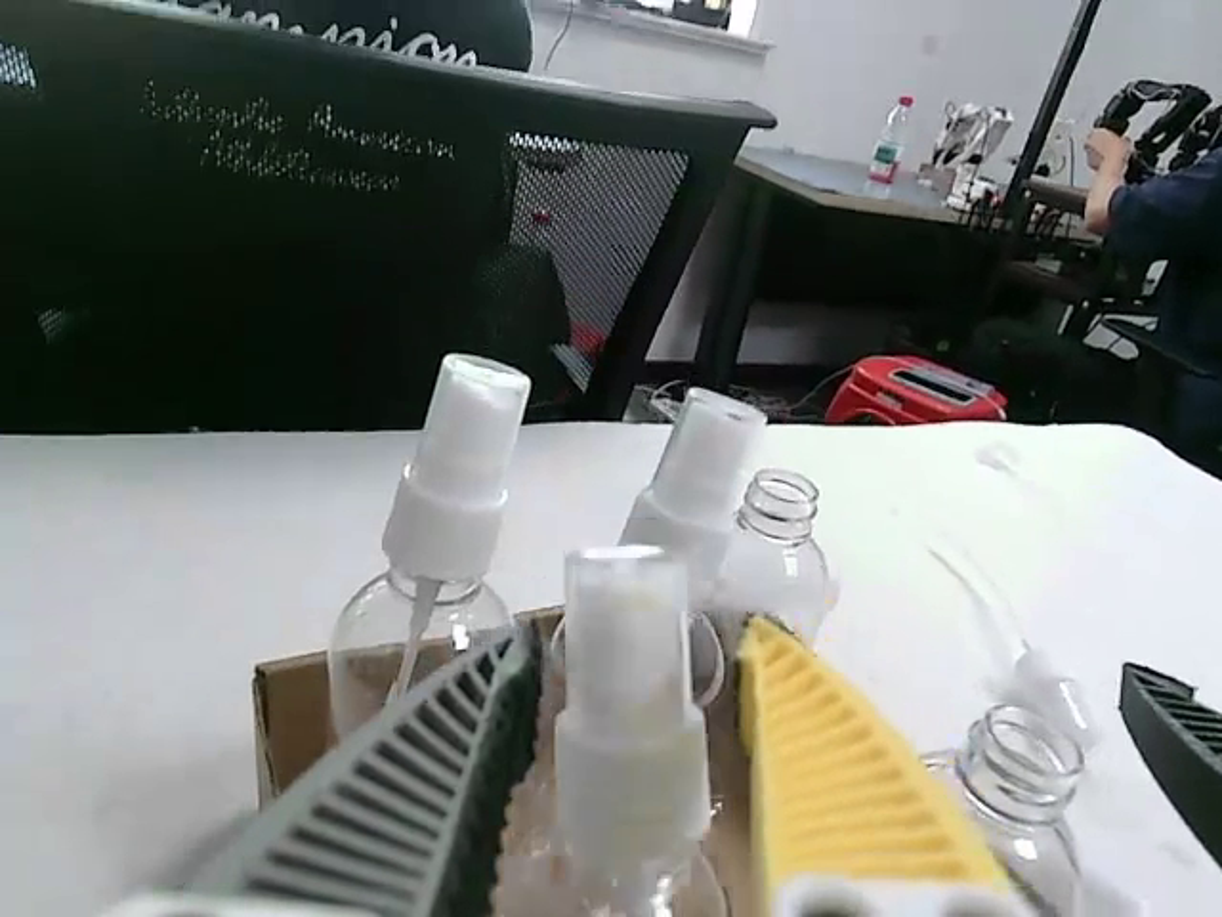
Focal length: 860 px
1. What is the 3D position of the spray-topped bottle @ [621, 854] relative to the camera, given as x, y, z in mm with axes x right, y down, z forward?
[1, 52, 114]
